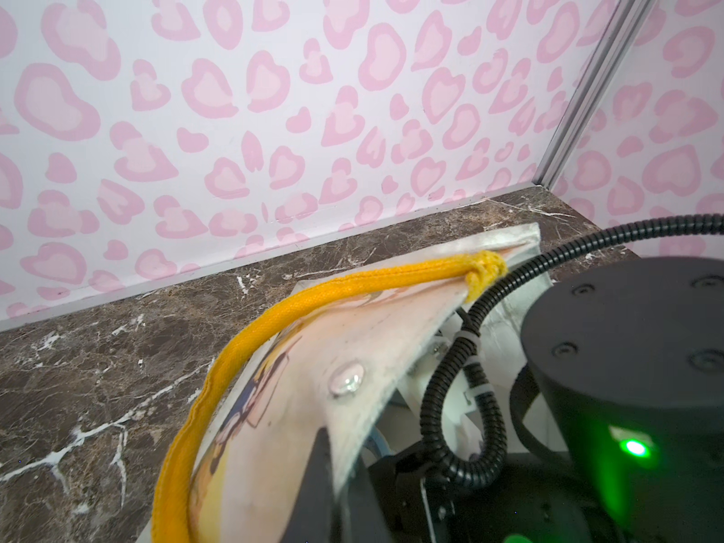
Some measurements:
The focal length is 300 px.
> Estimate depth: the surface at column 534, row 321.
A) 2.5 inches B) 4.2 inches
B
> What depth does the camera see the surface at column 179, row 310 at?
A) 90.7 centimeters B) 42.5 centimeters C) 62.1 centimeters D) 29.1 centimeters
B
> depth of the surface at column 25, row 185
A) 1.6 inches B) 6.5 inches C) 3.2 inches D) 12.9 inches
D
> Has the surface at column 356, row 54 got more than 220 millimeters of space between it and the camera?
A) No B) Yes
B
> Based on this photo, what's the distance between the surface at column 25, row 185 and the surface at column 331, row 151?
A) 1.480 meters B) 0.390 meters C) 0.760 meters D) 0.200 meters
B
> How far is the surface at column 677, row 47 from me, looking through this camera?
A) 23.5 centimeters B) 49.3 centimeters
B
